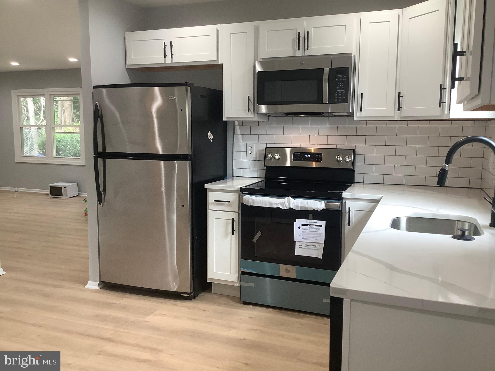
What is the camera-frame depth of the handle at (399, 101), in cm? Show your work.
Opposite edges: (400, 91), (398, 111)
Real size parallel to the image plane ≈ 13.7 cm
Size in the image = √((400 − 398)² + (111 − 91)²) = 20 px
Focal length ≈ 440 px
Distance = focal length × real size / size in the image = 440 × 13.7 / 20 = 301.4 cm
